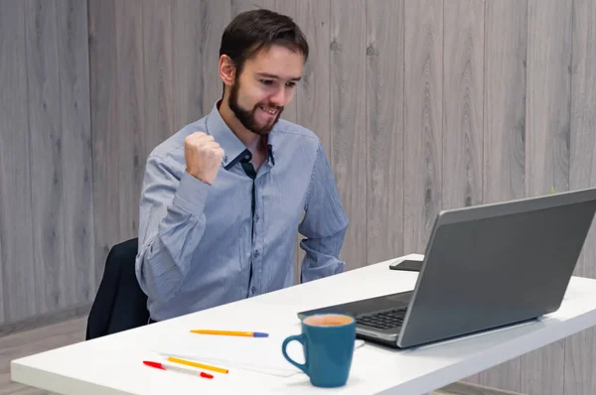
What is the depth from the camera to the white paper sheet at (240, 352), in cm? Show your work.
Opposite edges: (161, 345), (304, 357)
Real size across the line of sight ≈ 24.4 cm
Apparent size = √((304 − 161)² + (357 − 345)²) = 144 px
Focal length ≈ 1630 px
Depth = focal length × real size / apparent size = 1630 × 24.4 / 144 = 276.2 cm
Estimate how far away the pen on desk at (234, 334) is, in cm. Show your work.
Opposite edges: (190, 331), (269, 335)
Real size across the line of sight ≈ 14.0 cm
Apparent size = √((269 − 190)² + (335 − 331)²) = 79 px
Depth = focal length × real size / apparent size = 1630 × 14.0 / 79 = 288.9 cm
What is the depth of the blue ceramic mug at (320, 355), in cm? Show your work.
Opposite edges: (281, 349), (354, 349)
Real size across the line of sight ≈ 11.6 cm
Apparent size = 354 − 281 = 73 px
Depth = focal length × real size / apparent size = 1630 × 11.6 / 73 = 259.0 cm
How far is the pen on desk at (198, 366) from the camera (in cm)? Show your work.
Opposite edges: (167, 358), (228, 372)
Real size across the line of sight ≈ 10.5 cm
Apparent size = √((228 − 167)² + (372 − 358)²) = 63 px
Depth = focal length × real size / apparent size = 1630 × 10.5 / 63 = 271.7 cm
